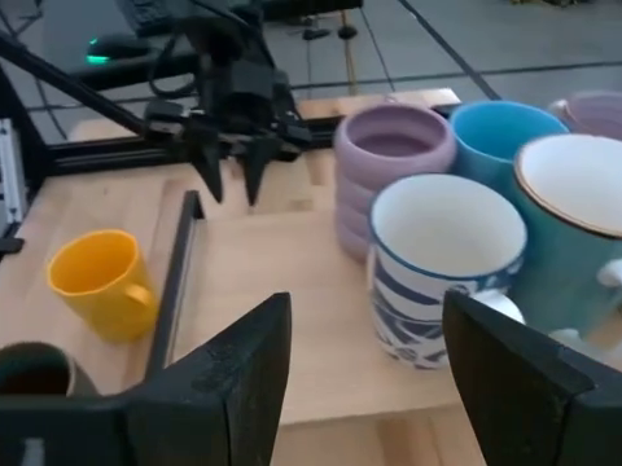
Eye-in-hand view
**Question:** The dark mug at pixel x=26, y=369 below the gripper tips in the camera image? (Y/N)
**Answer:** Y.

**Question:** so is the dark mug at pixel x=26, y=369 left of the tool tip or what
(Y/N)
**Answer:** Y

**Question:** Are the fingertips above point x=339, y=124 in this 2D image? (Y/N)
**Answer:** N.

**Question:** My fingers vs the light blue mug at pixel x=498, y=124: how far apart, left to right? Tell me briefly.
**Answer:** Roughly 12.4 cm right.

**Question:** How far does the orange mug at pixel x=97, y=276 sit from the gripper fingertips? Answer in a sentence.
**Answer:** The gap is 43.7 cm.

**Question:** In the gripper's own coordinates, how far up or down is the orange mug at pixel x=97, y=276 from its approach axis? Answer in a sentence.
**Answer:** It's 14.6 cm down in the gripper's frame.

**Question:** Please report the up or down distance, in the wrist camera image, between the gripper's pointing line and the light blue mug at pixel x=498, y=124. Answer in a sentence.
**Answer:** That's 2.0 cm up, gripper frame.

